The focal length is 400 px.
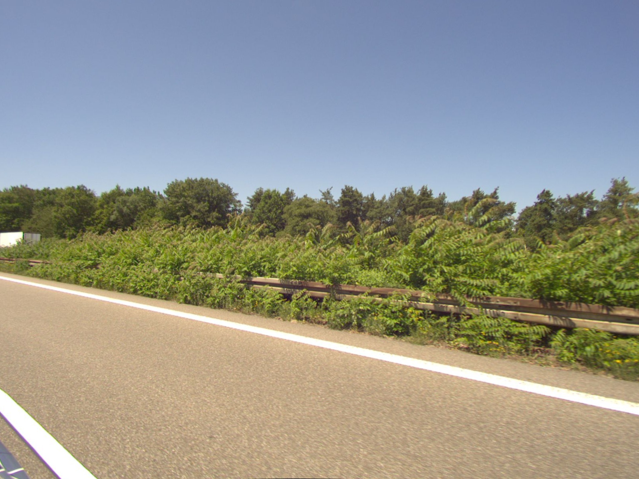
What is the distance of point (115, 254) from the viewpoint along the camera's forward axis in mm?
14021

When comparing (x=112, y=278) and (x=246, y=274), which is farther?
(x=112, y=278)

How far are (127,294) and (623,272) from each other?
37.0 ft

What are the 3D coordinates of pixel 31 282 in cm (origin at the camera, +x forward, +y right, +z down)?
(1524, -1144, 165)

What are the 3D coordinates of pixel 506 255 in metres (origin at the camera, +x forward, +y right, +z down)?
(6.48, 2.95, 0.25)

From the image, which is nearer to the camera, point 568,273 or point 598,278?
point 598,278

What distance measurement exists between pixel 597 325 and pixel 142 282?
34.8 ft

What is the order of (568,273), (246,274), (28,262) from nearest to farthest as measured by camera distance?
(568,273), (246,274), (28,262)

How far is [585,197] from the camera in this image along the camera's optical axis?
81.4 m

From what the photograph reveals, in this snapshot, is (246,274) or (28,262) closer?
(246,274)

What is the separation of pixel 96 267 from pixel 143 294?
439cm

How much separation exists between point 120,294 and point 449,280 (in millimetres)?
9315

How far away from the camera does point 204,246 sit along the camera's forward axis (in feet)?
35.1

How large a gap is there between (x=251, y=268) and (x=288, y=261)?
931 mm

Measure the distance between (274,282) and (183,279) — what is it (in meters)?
3.53

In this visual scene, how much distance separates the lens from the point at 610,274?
5193 mm

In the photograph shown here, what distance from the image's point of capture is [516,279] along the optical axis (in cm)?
620

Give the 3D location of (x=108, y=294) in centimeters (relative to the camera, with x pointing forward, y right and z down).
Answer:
(1153, -628, 159)

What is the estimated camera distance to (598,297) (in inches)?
209

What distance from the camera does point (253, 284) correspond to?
29.8 feet

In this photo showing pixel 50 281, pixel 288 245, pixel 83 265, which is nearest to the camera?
pixel 288 245

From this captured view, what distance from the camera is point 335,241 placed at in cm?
923

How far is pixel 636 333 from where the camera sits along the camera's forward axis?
5.01m
